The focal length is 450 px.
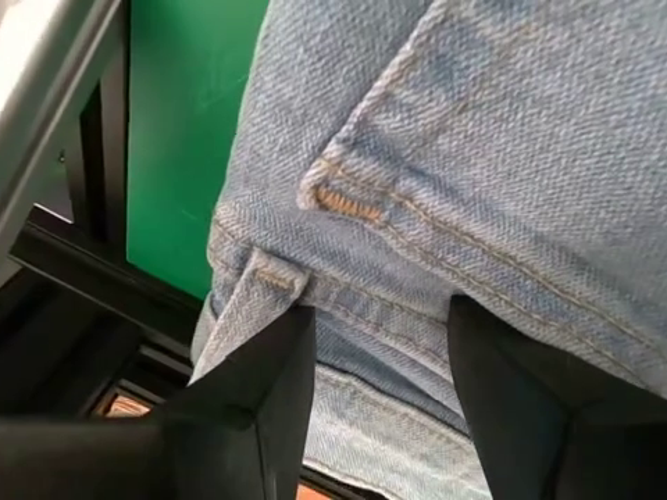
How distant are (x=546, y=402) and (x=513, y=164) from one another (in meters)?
0.04

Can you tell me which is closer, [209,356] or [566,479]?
[566,479]

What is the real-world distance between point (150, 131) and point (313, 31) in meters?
0.05

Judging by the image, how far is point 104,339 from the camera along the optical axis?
14.1cm

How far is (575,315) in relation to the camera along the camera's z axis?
88mm

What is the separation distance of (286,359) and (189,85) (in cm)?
6.1

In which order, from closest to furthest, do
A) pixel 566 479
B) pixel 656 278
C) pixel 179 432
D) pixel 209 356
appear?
pixel 179 432 < pixel 566 479 < pixel 656 278 < pixel 209 356

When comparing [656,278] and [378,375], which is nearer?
[656,278]

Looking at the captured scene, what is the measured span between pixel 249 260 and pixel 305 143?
1.26 inches

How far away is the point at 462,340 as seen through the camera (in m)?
0.09

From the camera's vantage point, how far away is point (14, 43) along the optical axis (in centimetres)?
6.9

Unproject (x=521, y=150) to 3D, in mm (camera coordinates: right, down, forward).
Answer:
(32, -17, 75)

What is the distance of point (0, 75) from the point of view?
6.9 centimetres

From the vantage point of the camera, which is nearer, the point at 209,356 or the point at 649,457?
the point at 649,457

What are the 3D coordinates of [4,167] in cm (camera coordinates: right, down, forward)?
(-5.5, -1.4, 7.5)

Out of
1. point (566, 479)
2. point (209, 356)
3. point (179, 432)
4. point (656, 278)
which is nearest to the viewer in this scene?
point (179, 432)

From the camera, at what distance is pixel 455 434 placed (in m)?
0.12

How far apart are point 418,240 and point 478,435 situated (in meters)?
0.04

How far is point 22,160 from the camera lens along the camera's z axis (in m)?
0.08

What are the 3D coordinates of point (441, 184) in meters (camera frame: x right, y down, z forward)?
(0.020, -0.012, 0.082)

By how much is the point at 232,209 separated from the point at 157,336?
0.228 ft

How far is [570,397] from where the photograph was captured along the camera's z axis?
6.1cm

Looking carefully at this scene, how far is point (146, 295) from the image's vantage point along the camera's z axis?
14.7 cm
